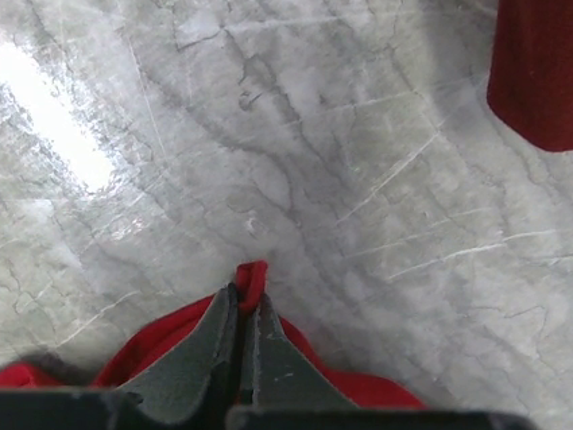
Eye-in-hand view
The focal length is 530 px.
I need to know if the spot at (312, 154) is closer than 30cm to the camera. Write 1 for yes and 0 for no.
1
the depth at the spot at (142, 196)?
14.2cm.
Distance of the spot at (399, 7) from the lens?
13.2cm.
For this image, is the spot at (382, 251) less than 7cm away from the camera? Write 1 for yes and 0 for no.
0
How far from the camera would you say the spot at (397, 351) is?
16.2cm.
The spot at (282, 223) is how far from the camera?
14.6cm.
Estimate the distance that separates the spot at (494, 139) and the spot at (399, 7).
4.3cm.
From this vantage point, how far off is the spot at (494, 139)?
14.3cm.
